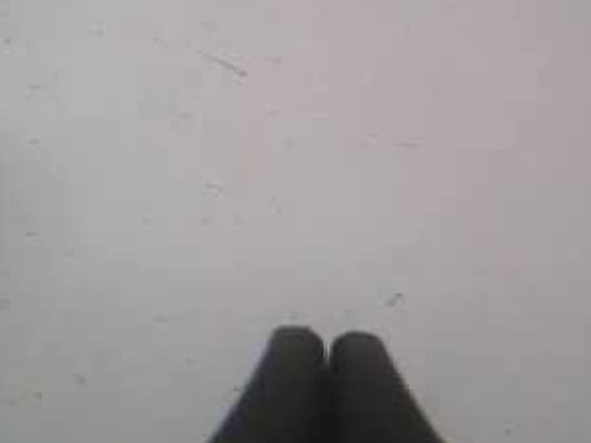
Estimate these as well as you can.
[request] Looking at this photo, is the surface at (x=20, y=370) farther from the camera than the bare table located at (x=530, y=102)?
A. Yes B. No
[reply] B.
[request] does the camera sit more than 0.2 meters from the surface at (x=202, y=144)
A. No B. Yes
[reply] B.
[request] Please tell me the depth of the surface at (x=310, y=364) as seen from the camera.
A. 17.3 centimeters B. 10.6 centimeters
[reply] B.
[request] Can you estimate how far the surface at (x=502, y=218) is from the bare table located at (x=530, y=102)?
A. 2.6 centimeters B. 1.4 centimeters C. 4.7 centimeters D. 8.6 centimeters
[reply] D.
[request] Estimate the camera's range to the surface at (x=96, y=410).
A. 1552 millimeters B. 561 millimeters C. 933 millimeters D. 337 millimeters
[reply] D.
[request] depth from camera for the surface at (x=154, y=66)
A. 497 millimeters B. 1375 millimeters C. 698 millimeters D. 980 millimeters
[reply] A.
